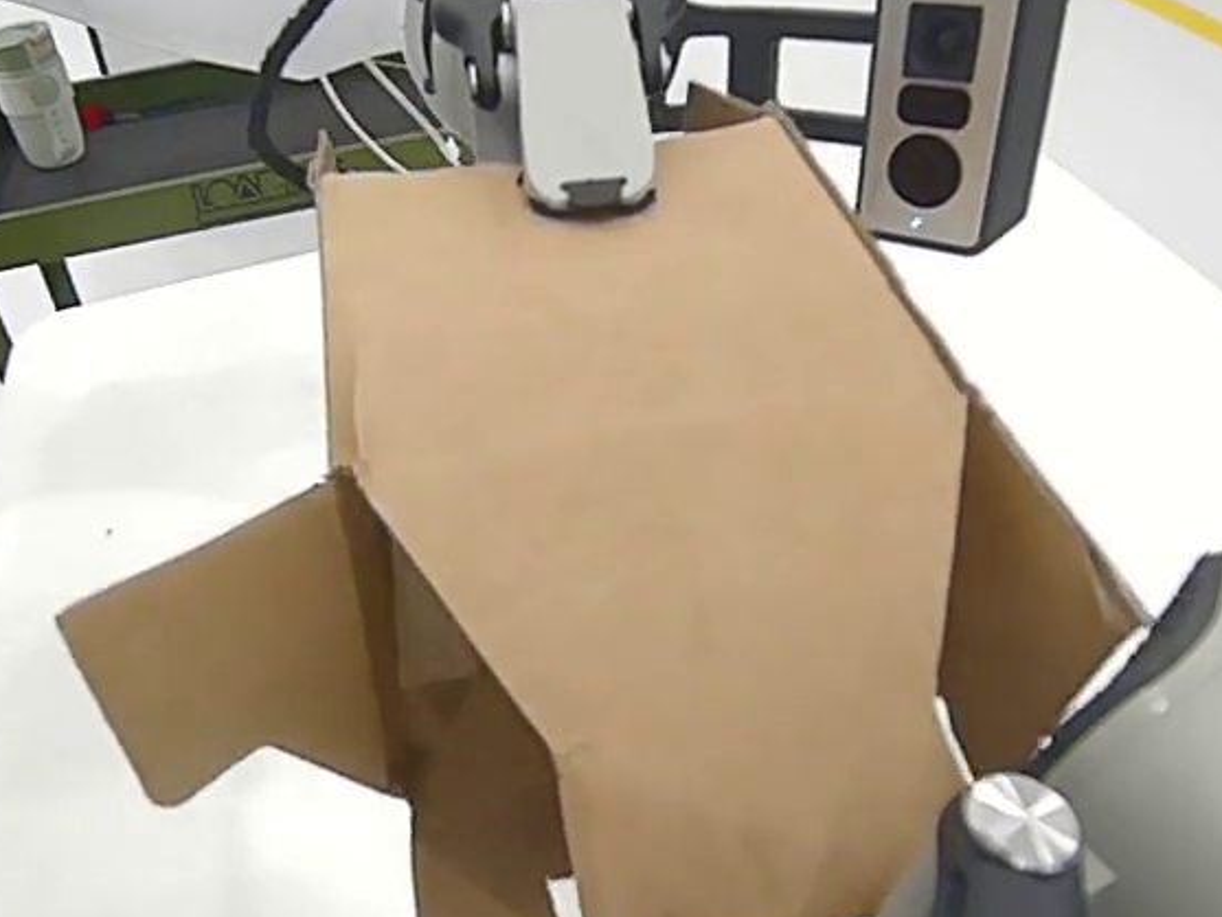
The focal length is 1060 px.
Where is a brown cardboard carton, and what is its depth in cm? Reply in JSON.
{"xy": [661, 525], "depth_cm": 12.5}
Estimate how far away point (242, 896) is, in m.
0.34
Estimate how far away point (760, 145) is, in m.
0.18
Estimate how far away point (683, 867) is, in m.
0.12
